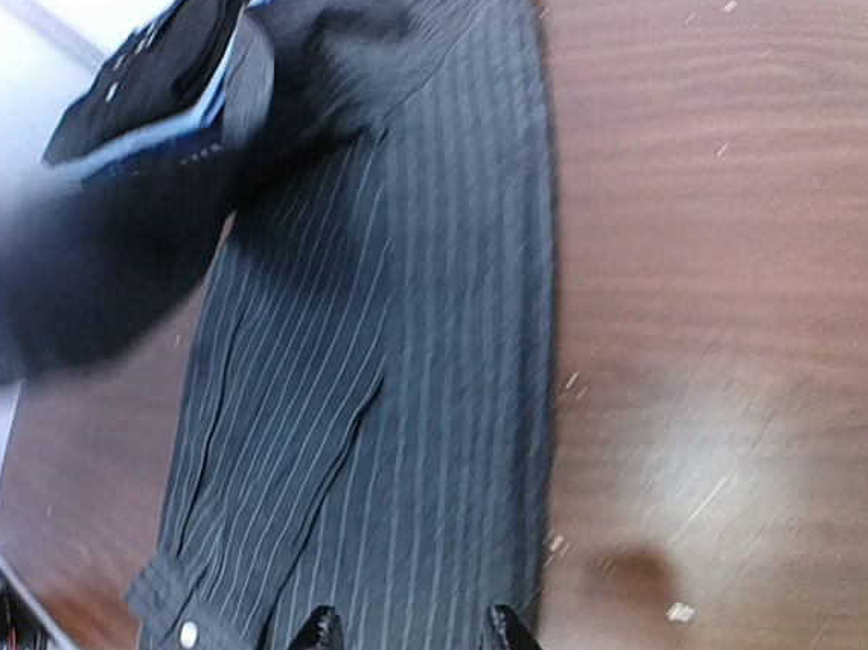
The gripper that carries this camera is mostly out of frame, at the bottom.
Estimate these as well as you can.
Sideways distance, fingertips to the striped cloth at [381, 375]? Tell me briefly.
1.4 cm to the left, more or less.
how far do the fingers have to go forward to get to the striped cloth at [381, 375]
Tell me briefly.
Something like 17.8 cm.
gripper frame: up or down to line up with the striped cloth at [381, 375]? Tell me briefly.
Shift down.
